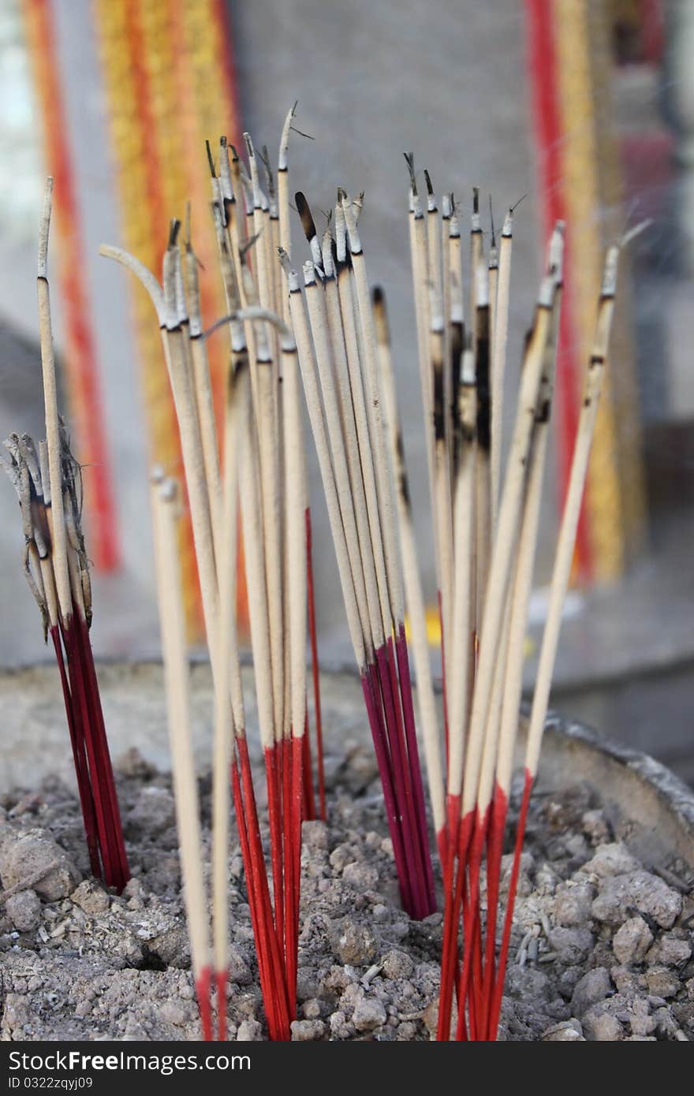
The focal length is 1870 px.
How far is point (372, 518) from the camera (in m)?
0.56
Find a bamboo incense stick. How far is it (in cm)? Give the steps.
Pixel: (180, 739)
Edge pixels: (162, 485), (207, 1037)
Apparent size = √((207 − 162)² + (1037 − 485)²) = 554 px
Physical size ≈ 13.0 cm
Depth = focal length × physical size ÷ apparent size = 1870 × 13.0 ÷ 554 = 43.9 cm
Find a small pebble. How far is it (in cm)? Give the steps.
Pixel: (637, 899)
Edge pixels: (596, 898), (681, 901)
Apparent size = √((681 − 596)² + (901 − 898)²) = 85 px
Physical size ≈ 2.6 cm
Depth = focal length × physical size ÷ apparent size = 1870 × 2.6 ÷ 85 = 57.2 cm
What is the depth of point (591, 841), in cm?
62.7
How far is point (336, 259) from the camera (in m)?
0.55
